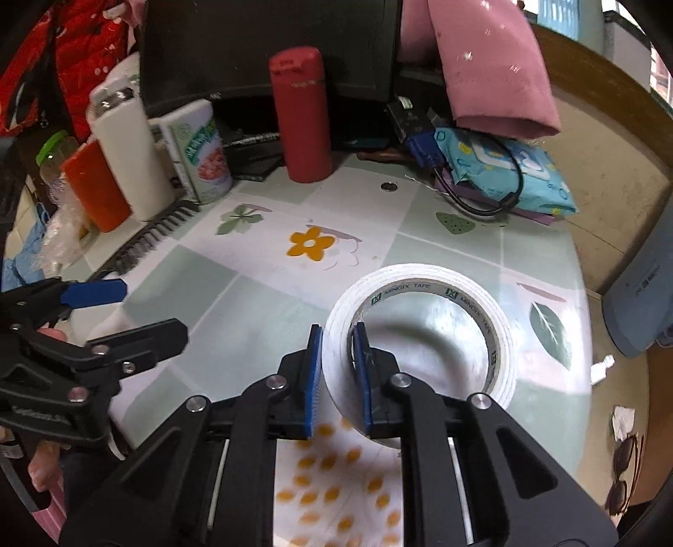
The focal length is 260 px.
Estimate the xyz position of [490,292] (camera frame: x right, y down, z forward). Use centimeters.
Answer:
(12.0, 1.7, 17.7)

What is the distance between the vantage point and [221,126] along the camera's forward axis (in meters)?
0.377

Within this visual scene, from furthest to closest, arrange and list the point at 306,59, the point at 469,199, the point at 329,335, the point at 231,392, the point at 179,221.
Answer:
the point at 179,221, the point at 469,199, the point at 306,59, the point at 231,392, the point at 329,335

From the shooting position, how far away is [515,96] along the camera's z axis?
14.5 centimetres

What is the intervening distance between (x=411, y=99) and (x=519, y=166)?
140 mm

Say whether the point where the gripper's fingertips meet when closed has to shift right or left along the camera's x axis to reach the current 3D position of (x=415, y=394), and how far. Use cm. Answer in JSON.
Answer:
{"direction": "right", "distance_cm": 2.3}

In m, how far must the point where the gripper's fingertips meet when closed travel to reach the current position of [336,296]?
0.059

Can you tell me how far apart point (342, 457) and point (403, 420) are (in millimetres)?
76

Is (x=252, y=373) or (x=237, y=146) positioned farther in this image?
(x=237, y=146)

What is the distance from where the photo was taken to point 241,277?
0.669ft

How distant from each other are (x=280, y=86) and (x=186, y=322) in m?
0.235

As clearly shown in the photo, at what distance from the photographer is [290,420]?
0.065 m

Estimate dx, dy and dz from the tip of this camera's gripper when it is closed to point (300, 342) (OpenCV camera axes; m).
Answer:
(-0.025, 0.010, 0.034)

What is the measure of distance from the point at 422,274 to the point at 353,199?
0.495 ft

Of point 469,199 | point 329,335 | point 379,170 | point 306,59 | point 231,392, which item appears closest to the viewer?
point 329,335

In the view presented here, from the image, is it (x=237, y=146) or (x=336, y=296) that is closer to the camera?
(x=336, y=296)

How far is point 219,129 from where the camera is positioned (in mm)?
378

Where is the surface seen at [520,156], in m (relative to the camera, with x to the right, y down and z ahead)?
(0.203, -0.126, 0.213)

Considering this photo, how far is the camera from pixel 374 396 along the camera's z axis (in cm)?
7.4

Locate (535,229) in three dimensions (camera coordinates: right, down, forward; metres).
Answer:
(0.217, -0.045, 0.221)

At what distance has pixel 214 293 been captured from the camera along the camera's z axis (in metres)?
0.194

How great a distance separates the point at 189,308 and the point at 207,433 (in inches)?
5.96

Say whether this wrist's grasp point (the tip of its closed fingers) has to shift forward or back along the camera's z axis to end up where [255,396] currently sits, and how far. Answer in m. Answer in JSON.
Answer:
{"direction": "back", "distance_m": 0.059}

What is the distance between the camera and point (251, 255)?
220 millimetres

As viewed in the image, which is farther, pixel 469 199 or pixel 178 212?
pixel 178 212

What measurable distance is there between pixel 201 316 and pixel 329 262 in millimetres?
111

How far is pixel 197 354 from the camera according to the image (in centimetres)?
15.8
